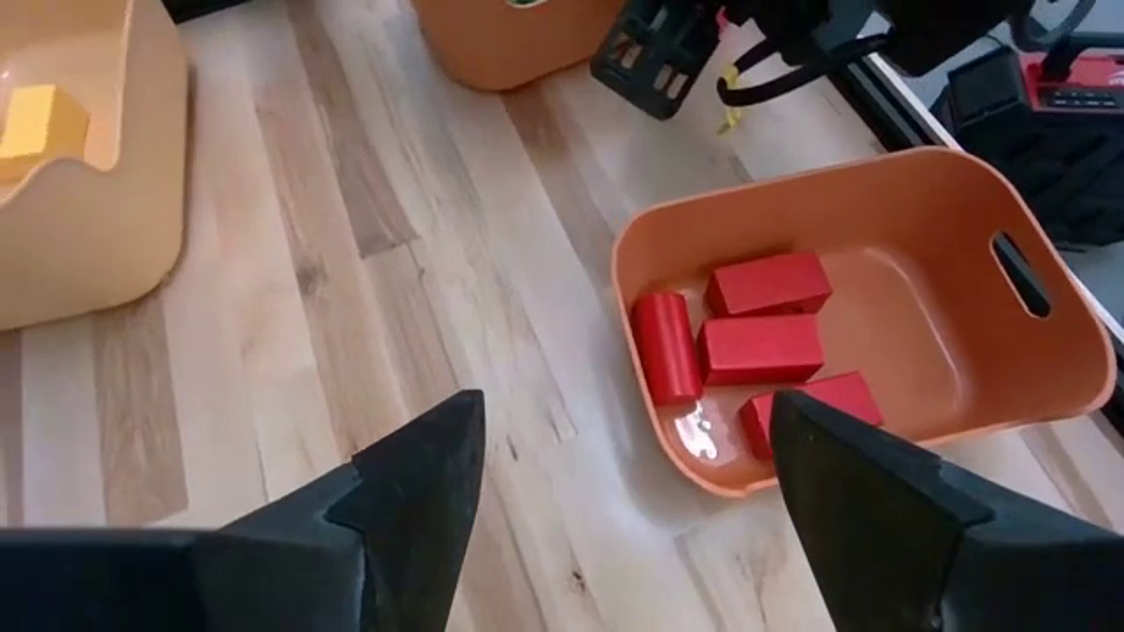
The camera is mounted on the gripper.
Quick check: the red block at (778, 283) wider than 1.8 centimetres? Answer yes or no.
Yes
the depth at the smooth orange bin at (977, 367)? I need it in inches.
Around 12.2 inches.
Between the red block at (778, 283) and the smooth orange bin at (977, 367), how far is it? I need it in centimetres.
roughly 11.7 centimetres
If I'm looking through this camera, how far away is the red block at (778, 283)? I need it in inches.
Close to 12.5 inches.
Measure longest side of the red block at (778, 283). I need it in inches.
Looks like 2.6 inches.
